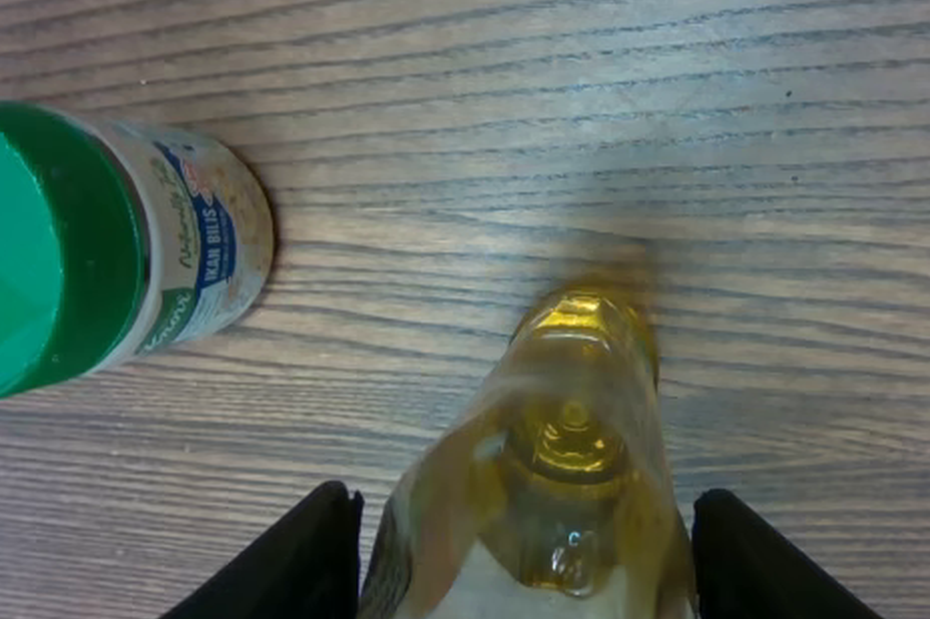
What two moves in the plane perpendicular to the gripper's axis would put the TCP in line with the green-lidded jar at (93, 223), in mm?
94 mm to the left; 26 mm up
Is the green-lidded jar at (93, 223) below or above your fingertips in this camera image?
above
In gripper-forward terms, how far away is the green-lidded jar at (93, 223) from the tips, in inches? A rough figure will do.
2 in
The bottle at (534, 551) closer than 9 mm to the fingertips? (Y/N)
N
